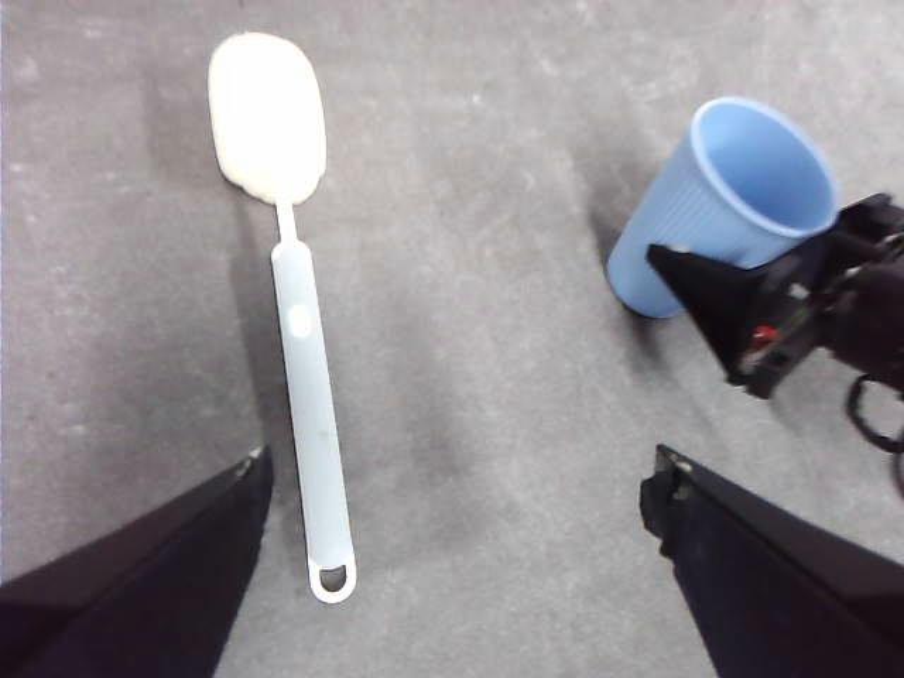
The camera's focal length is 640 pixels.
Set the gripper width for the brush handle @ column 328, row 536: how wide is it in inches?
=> 0.7 inches
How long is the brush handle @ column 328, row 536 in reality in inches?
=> 6.6 inches
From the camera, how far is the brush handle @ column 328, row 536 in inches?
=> 10.8 inches
